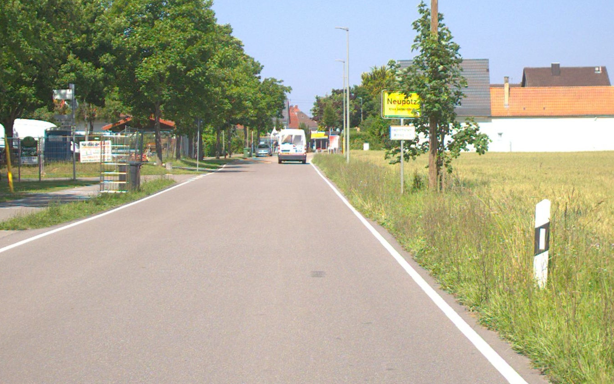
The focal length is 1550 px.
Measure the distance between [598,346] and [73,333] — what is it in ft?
15.2

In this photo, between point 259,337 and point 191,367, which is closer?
point 191,367

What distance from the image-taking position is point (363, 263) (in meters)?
20.2

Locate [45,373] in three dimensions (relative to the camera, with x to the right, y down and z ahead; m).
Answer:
(-1.78, 1.22, 10.58)

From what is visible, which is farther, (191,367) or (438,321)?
(438,321)

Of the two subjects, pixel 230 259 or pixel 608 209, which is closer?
pixel 230 259

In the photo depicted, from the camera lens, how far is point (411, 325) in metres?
13.5

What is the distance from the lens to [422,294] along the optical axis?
16.2m

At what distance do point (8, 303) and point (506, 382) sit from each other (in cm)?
657

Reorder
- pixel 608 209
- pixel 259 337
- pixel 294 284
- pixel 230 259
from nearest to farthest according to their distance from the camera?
pixel 259 337 < pixel 294 284 < pixel 230 259 < pixel 608 209

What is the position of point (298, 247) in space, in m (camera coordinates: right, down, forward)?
(-0.12, 0.82, 23.34)

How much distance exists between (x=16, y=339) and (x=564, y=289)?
4.35 m

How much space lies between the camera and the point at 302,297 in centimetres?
1593

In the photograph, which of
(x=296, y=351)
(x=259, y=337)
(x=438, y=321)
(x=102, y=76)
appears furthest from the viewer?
(x=102, y=76)

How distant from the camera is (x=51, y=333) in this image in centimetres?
1285

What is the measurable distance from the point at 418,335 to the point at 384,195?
22872 millimetres

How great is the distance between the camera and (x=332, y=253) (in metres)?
21.9

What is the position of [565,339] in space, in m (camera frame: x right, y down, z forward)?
(1.77, 1.00, 10.64)

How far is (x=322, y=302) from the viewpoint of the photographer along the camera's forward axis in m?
15.3

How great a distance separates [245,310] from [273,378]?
4237 millimetres

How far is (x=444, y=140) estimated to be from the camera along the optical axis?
37406mm

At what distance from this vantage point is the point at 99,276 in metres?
18.3

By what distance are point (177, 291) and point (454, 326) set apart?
4087 millimetres
